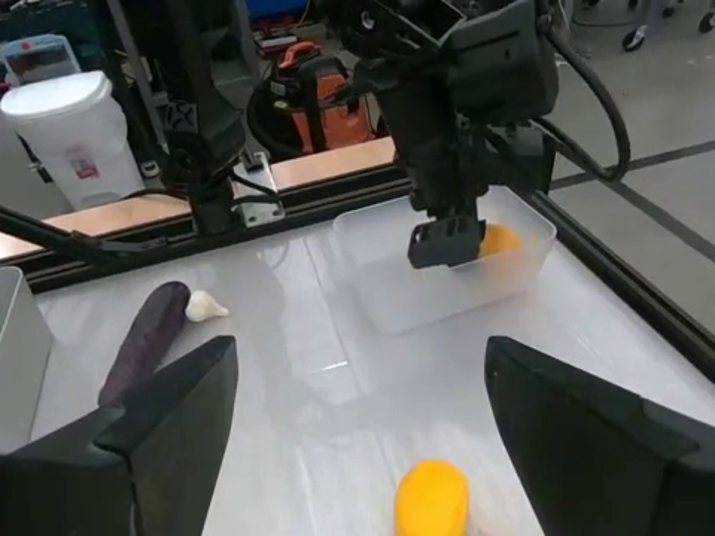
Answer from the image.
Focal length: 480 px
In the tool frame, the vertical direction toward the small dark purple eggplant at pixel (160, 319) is down.
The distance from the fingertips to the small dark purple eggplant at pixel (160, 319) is 39 centimetres.
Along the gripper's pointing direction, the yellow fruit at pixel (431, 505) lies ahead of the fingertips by 13 centimetres.
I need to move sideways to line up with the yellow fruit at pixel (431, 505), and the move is 6 centimetres to the right.
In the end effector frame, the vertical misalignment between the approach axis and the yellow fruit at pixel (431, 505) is 18 centimetres down.
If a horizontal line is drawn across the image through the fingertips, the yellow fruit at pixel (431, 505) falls below it.
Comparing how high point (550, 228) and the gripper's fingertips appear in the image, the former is higher.
